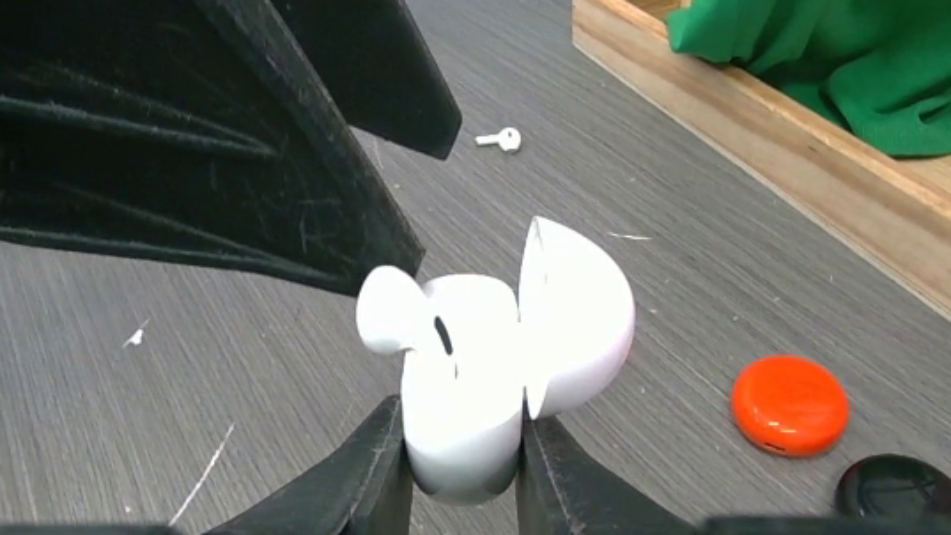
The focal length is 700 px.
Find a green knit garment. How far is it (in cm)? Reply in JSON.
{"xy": [882, 11], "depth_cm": 42.1}
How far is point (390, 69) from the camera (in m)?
0.174
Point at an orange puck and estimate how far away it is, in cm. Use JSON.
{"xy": [788, 401], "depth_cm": 30.5}
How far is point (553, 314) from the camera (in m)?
0.111
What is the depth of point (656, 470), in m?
0.310
